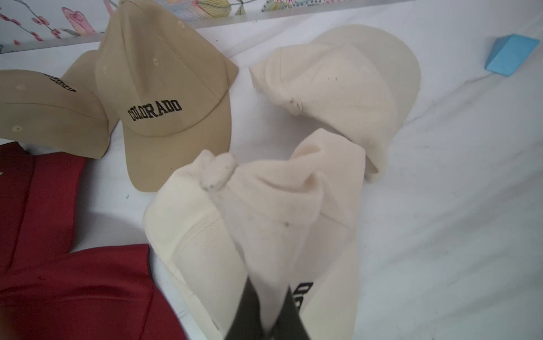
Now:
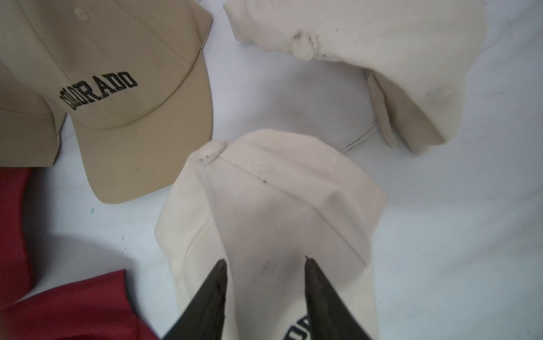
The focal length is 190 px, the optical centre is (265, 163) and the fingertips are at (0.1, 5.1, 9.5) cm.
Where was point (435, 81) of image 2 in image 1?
[364, 135]
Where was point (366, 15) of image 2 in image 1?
[327, 97]
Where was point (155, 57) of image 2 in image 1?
[196, 93]
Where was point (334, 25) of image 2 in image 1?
[311, 99]
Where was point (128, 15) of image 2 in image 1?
[184, 65]
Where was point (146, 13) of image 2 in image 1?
[196, 64]
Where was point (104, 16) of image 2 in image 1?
[170, 64]
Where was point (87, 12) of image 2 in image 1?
[160, 60]
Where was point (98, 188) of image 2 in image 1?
[136, 179]
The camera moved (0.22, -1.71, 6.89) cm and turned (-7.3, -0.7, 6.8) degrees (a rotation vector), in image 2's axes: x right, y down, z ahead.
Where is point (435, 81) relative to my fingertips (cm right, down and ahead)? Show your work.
In image 1: (364, 135)
Lens distortion: small
Without the rotation = (364, 135) rotated by (7.3, 0.7, -6.8) degrees = (365, 97)
Parallax in x = 365 - 435 = -70 px
Pixels from centre = 365 - 265 = 100 px
Depth = (focal length * move right - pixels from centre * move ahead) / parallax = (190 * 0.22 - 100 * 6.89) / (-70) = (41.8 - 689) / (-70) = -647.2 / (-70) = 9.2 cm
Right of the camera ≈ 8.3 cm
Down from the camera ≈ -3.7 cm
Offset = (right, down, depth) - fingertips = (8.3, -3.7, 9.2) - (0.1, 5.1, 9.5) = (8.2, -8.8, -0.3) cm
Is that point where the fingertips would close? no
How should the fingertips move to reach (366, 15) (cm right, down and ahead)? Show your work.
In image 1: (327, 97)
Lens distortion: small
Without the rotation = (327, 97) rotated by (7.3, 0.7, -6.8) degrees = (323, 61)
Parallax in y = 61 - 15 = 46 px
Pixels from centre = 61 - 163 = -102 px
Depth = (focal length * move down - pixels from centre * move ahead) / parallax = (190 * (-1.71) - (-102) * 6.89) / 46 = (-324.9 - (-702.78)) / 46 = 377.88 / 46 = 8.2 cm
Right of the camera ≈ 4.4 cm
Down from the camera ≈ -6.0 cm
Offset = (right, down, depth) - fingertips = (4.4, -6.0, 8.2) - (0.1, 5.1, 9.5) = (4.3, -11.1, -1.3) cm
Is that point where the fingertips would close? no
